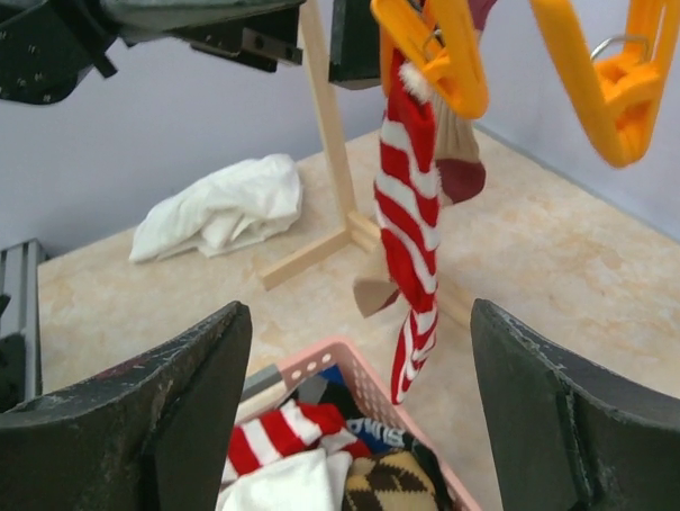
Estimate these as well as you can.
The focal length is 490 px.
Taken left-right from the claw, the red-and-white striped sock seen at <299, 427> is located 5cm left.
Ignoring sideways offset, the red-and-white striped sock seen at <299, 427> is ahead of the fingertips along the approach axis by 5cm.
